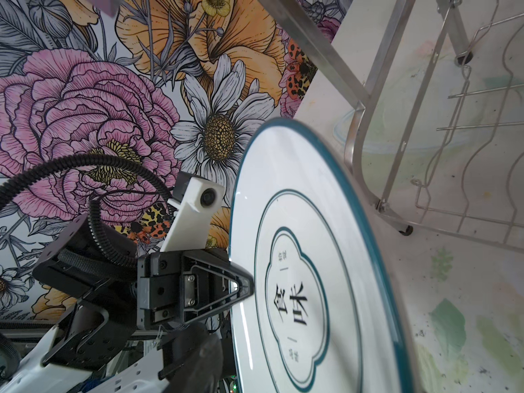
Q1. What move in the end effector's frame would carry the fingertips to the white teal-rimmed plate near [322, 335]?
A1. 1.5 centimetres right; 2.1 centimetres down; 1.9 centimetres forward

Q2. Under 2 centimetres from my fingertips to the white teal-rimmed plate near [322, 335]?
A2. No

